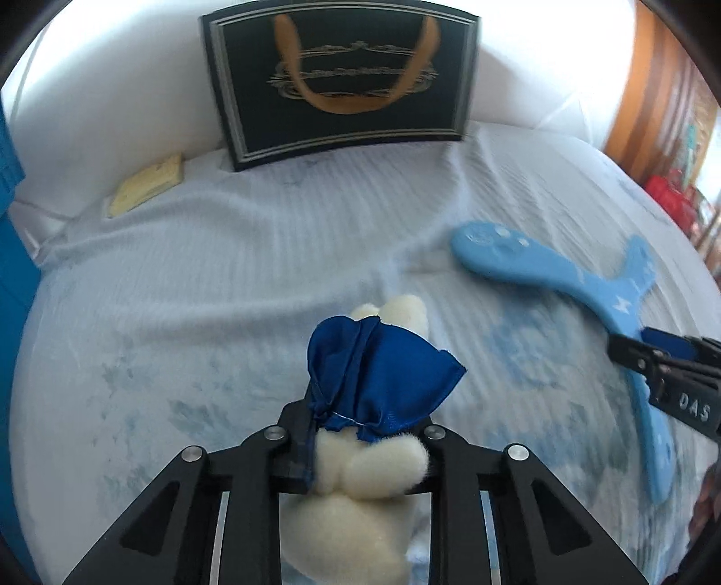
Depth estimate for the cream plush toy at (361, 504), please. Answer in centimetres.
6.8 centimetres

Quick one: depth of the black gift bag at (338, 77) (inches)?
7.5 inches

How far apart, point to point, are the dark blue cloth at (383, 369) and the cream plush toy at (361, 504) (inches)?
1.7 inches

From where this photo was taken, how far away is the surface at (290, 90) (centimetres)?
19.0 centimetres

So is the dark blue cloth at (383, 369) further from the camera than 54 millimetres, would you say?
yes

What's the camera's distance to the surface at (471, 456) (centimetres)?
6.9 centimetres

